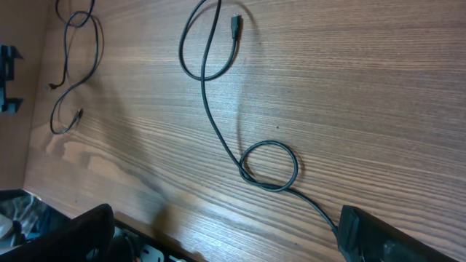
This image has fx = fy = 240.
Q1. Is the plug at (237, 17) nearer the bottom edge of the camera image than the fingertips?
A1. no

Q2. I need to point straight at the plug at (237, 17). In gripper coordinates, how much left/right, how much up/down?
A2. 8 millimeters right, then 80 millimeters up

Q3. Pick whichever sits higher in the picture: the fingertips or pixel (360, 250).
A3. the fingertips

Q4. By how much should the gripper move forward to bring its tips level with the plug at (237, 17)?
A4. 368 millimeters

